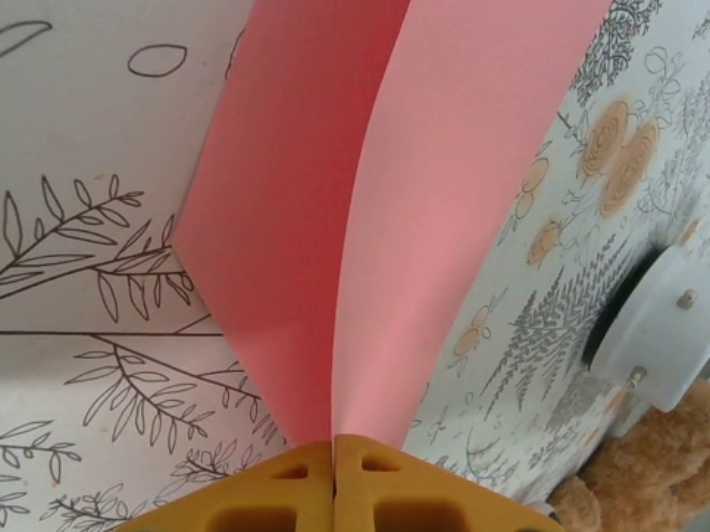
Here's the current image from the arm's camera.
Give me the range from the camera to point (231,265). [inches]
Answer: 3.5 in
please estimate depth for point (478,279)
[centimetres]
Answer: 18.1 cm
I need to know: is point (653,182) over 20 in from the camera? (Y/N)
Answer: N
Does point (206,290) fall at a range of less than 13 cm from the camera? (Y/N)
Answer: Y
